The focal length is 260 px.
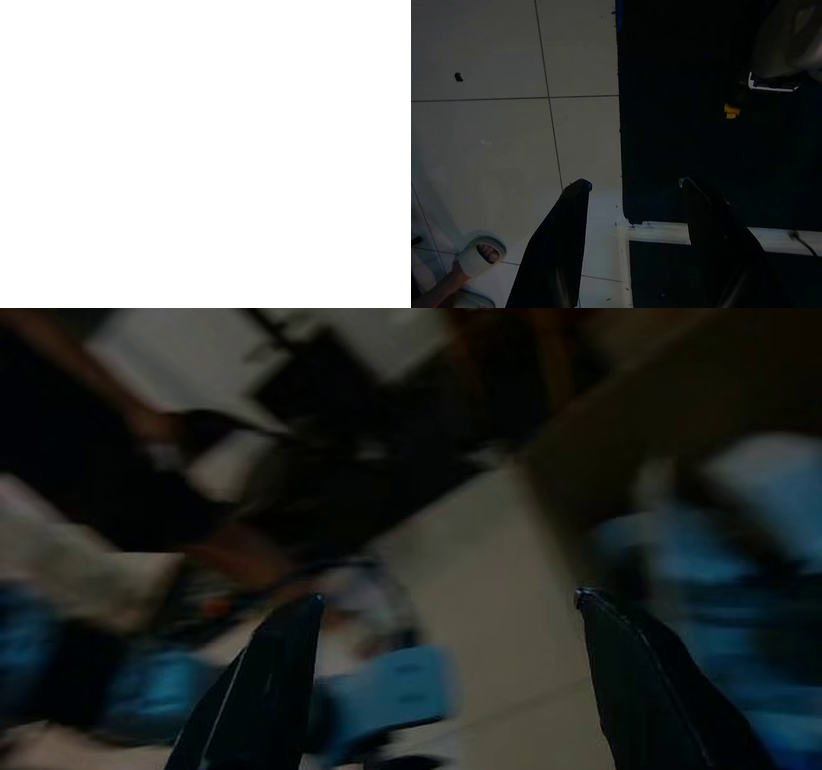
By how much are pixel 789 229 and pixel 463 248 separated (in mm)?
868

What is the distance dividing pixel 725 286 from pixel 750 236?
1.5 cm

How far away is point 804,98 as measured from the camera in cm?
36.7

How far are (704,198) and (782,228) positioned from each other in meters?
0.46

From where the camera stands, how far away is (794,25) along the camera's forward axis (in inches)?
9.51

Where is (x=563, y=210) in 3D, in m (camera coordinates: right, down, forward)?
(-0.017, 0.018, 0.081)

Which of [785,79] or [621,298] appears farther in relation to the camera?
[621,298]

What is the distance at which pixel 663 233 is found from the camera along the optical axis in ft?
1.73

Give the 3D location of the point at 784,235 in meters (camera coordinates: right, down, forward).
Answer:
(0.291, 0.145, 0.458)

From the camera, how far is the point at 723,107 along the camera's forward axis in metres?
0.40

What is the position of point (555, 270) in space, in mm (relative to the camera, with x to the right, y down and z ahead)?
(-16, 30, 66)

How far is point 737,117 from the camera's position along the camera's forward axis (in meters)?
0.40

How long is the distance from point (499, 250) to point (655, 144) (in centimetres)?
59.2

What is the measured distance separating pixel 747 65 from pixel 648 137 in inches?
7.31

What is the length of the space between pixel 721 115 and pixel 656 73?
0.12 metres

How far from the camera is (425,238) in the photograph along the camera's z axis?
0.82 meters

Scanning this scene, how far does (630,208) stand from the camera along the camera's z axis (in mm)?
522

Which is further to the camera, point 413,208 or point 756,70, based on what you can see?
point 413,208

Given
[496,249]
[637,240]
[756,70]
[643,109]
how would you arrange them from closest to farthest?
[756,70] < [643,109] < [637,240] < [496,249]

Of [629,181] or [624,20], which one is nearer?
[624,20]

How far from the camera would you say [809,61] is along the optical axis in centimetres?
22.1

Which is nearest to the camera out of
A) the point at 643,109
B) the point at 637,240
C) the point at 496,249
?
the point at 643,109

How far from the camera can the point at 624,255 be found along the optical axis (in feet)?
1.92
